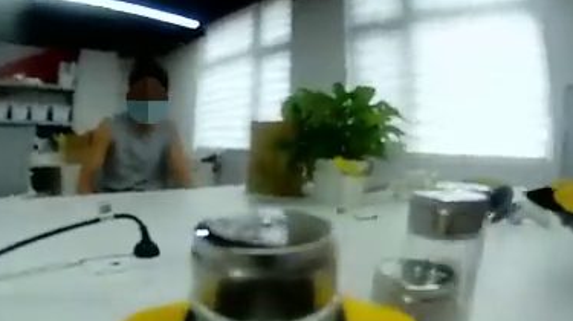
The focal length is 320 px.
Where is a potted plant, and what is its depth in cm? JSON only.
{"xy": [341, 129], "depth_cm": 90.1}
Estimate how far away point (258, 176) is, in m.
1.07
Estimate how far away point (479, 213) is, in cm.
16.5
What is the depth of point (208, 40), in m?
4.26
